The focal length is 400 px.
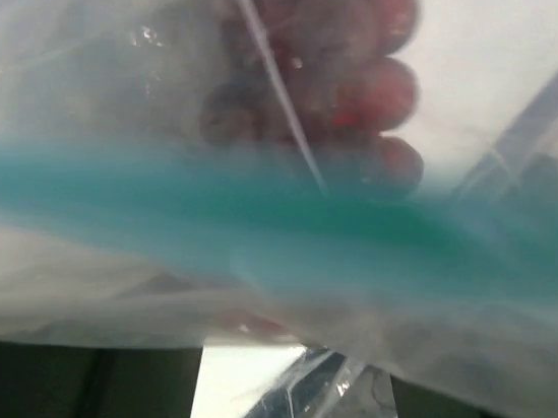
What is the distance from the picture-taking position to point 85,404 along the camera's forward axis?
0.062 metres

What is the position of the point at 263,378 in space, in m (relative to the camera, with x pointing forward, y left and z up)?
(0.234, 0.009, -0.100)

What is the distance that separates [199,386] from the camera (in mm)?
206

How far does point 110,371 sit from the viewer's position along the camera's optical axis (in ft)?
0.221

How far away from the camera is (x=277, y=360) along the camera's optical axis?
23.4 cm

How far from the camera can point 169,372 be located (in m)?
0.098

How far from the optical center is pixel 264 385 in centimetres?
23.6

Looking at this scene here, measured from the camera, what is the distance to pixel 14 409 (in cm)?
5.1

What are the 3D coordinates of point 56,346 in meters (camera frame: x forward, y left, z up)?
(0.055, 0.030, -0.019)

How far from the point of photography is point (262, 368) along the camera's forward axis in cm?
22.9

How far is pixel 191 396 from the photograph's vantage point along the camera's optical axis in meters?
0.119
